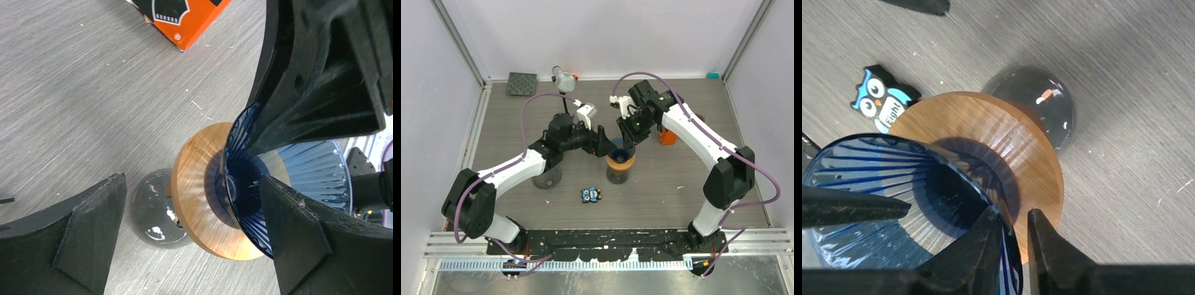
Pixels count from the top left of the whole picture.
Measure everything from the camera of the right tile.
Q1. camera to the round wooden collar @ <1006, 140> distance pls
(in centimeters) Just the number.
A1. 14.8

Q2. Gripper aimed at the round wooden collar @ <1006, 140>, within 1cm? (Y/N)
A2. N

